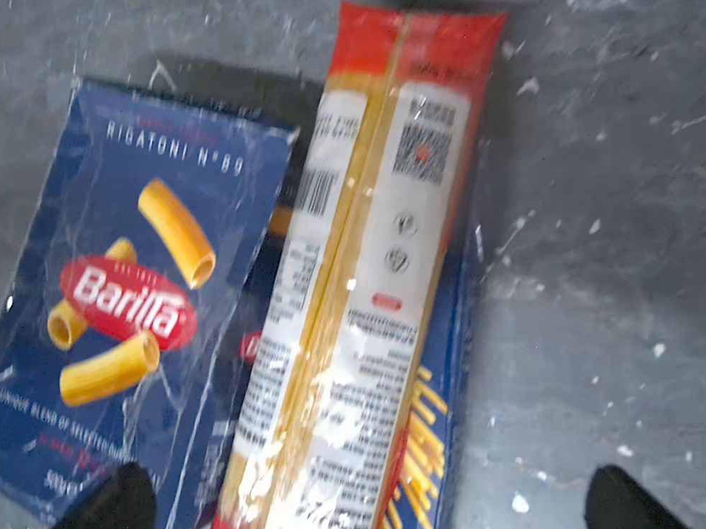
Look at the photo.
fingertip-to-wide pasta box at column 119, row 352 distance (m) ... 0.196
